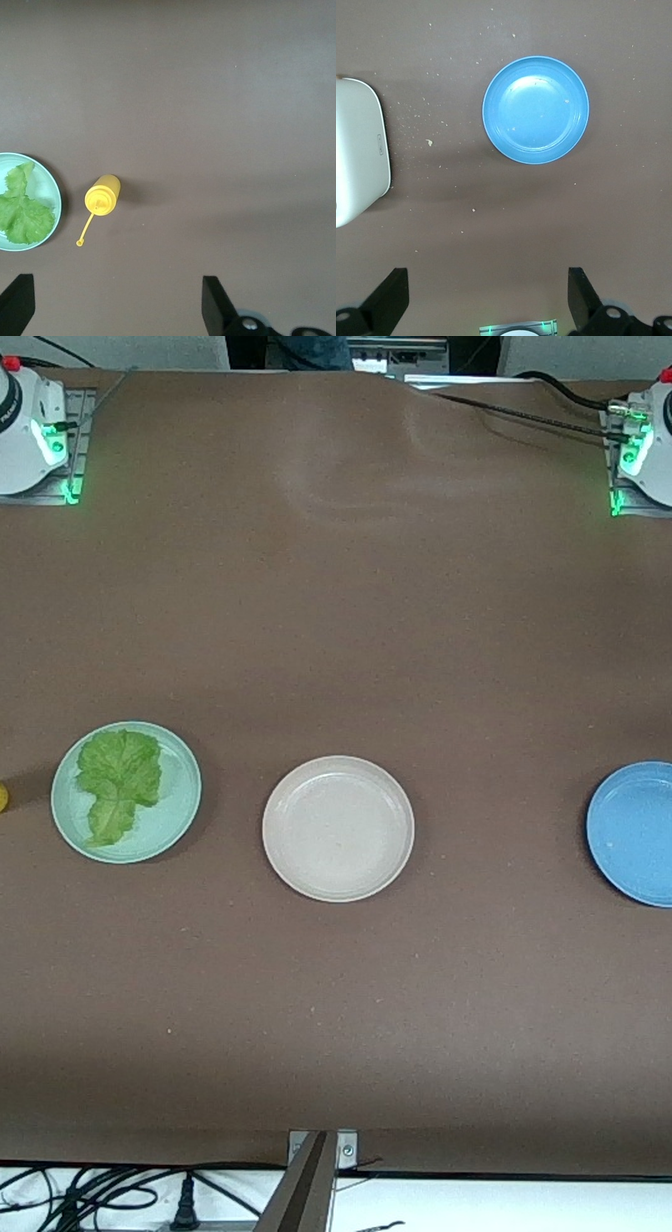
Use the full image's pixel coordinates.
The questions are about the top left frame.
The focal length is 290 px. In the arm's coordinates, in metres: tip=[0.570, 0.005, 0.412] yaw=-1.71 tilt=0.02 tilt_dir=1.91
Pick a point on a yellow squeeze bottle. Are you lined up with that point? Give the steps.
Yellow squeeze bottle: at (103, 196)
Going straight down, the gripper lands at: (136, 182)
Gap right in the picture ≈ -0.046 m
Gap up in the picture ≈ 0.001 m
Picture right, in the arm's axes = (cos(yaw), sin(yaw)) = (cos(-1.71), sin(-1.71)) = (-0.139, -0.990)
Picture up, in the arm's axes = (-sin(yaw), cos(yaw)) = (0.990, -0.139)
Move = gap right × picture right + gap up × picture up = -0.046 × (-0.139, -0.990) + 0.001 × (0.990, -0.139) = (0.007, 0.045) m
Goal = tip + move = (0.570, 0.005) + (0.007, 0.045) = (0.577, 0.050) m
Length of the move = √(0.007² + 0.045²) = 0.046 m
Lined up (within 0.02 m)? 0.046 ≥ 0.02, so no
